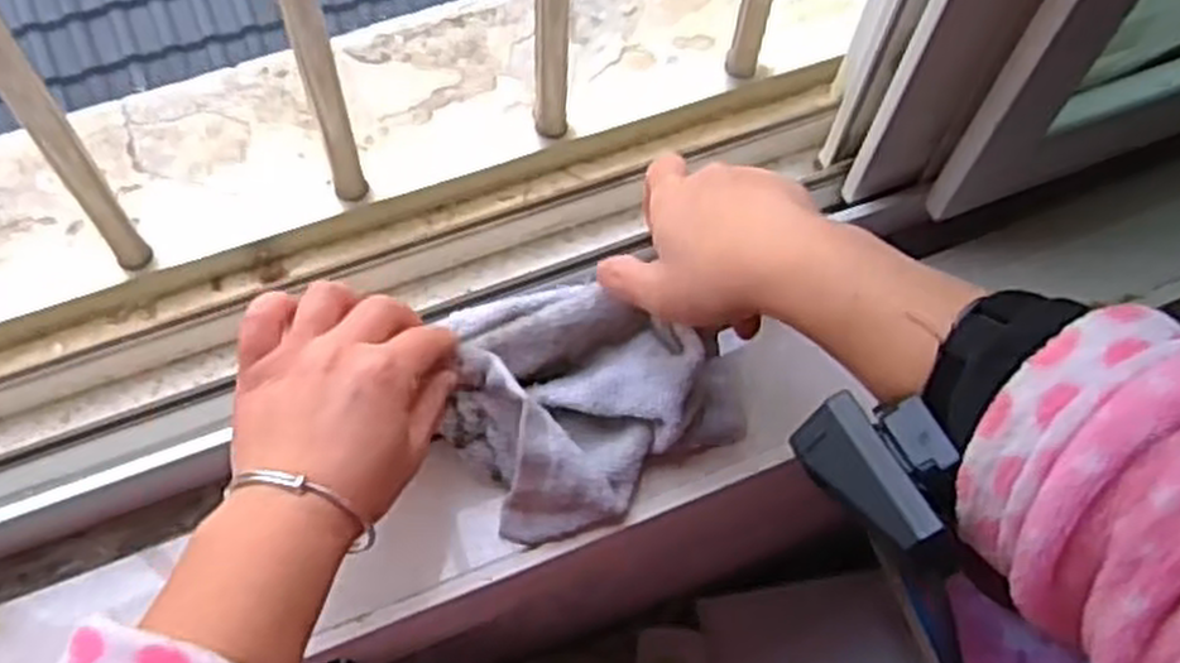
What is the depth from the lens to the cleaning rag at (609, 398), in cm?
51.7
